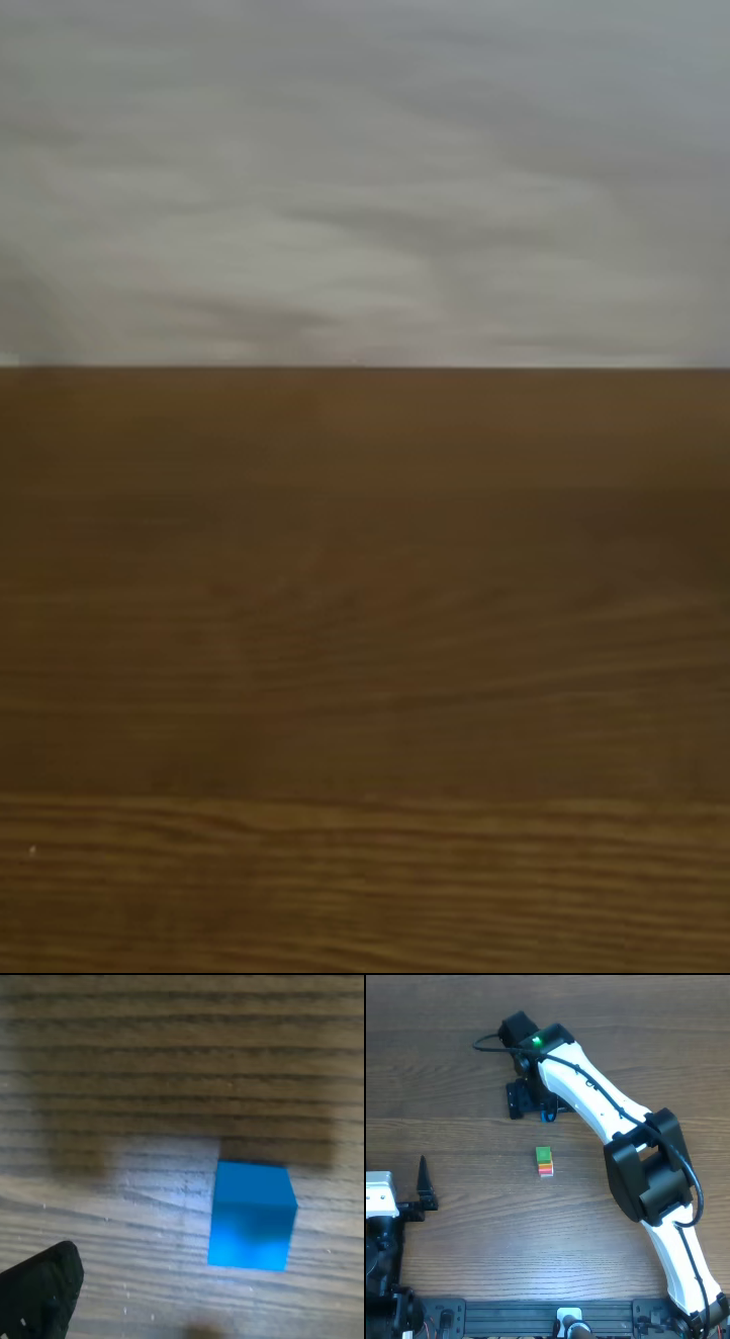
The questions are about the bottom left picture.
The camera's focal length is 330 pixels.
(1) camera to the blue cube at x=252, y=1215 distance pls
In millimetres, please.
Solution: 100 mm
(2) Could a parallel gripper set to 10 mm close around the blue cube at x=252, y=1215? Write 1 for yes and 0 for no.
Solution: 0
